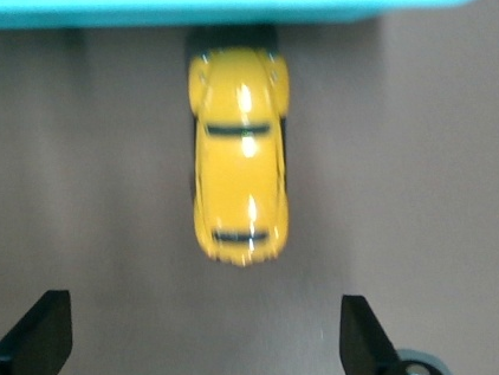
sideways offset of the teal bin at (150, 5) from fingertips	Left by 1.6 centimeters
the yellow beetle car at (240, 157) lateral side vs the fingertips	Right
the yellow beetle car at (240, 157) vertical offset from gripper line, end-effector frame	Up by 5.3 centimeters
